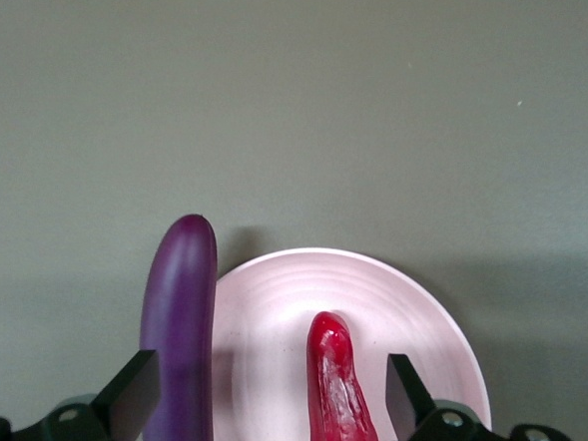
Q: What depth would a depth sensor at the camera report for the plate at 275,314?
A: 10.2 inches.
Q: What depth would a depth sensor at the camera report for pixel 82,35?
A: 12.6 inches.
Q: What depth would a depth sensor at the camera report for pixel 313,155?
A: 10.7 inches.
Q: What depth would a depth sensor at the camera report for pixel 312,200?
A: 10.6 inches.
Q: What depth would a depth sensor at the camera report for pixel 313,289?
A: 10.1 inches.
